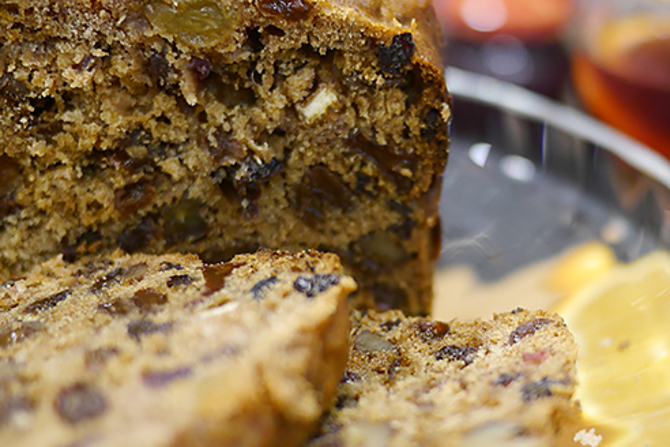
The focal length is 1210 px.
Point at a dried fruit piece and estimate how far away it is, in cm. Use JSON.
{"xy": [191, 19], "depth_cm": 21.0}
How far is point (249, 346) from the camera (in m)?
0.182
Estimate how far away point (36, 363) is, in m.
0.189
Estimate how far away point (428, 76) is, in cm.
21.3
